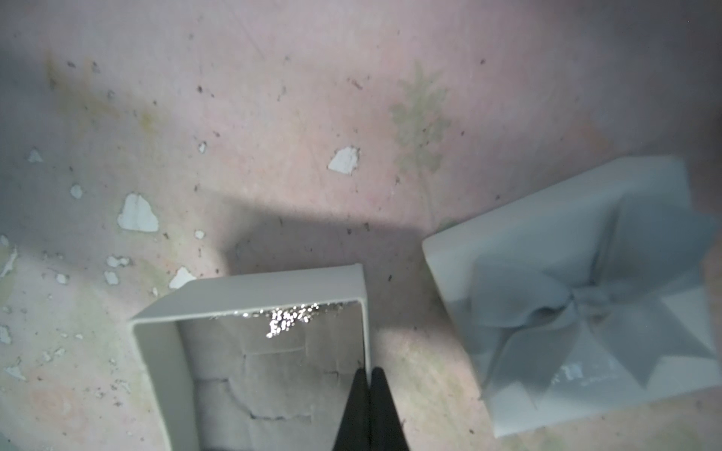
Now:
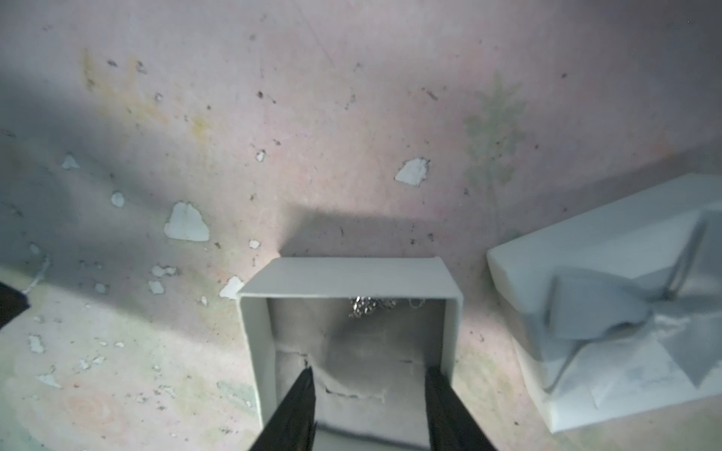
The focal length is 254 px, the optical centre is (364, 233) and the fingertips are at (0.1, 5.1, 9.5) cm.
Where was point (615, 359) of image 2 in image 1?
[545, 350]
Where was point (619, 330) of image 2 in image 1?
[542, 316]
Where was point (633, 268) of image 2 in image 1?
[555, 252]
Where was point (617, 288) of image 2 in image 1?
[537, 271]
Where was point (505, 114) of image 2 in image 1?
[429, 101]
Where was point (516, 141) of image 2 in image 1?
[442, 127]
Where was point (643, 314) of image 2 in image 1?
[563, 298]
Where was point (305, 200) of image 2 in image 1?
[245, 190]
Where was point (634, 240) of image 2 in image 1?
[553, 223]
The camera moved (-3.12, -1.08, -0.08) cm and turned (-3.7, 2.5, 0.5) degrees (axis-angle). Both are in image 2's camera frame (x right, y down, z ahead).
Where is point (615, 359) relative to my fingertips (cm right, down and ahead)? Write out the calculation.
Match in image 1: (545, 350)
Lens distortion: small
Without the rotation = (545, 350) rotated by (3.7, -2.5, -0.5) degrees = (525, 326)
Shift in x = 525 - 615 = -90 px
Pixels from centre = 525 - 364 = 161 px
Depth = (focal length × move right - pixels from centre × move ahead) / shift = (254 × (-3.12) - 161 × (-0.08)) / (-90) = (-792.48 - (-12.88)) / (-90) = -779.6 / (-90) = 8.7 cm
Right of the camera ≈ 8.6 cm
Down from the camera ≈ 4.0 cm
Offset = (right, down, depth) - fingertips = (8.6, 4.0, 8.7) - (0.1, 5.1, 9.5) = (8.5, -1.1, -0.8) cm
Is that point where the fingertips would close? no
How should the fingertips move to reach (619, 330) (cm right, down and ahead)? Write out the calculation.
Match in image 1: (542, 316)
Lens distortion: small
Without the rotation = (542, 316) rotated by (3.7, -2.5, -0.5) degrees = (524, 295)
Shift in x = 524 - 619 = -95 px
Pixels from centre = 524 - 364 = 160 px
Depth = (focal length × move right - pixels from centre × move ahead) / shift = (254 × (-3.12) - 160 × (-0.08)) / (-95) = (-792.48 - (-12.8)) / (-95) = -779.68 / (-95) = 8.2 cm
Right of the camera ≈ 8.3 cm
Down from the camera ≈ 2.9 cm
Offset = (right, down, depth) - fingertips = (8.3, 2.9, 8.2) - (0.1, 5.1, 9.5) = (8.2, -2.2, -1.3) cm
Is that point where the fingertips would close? no
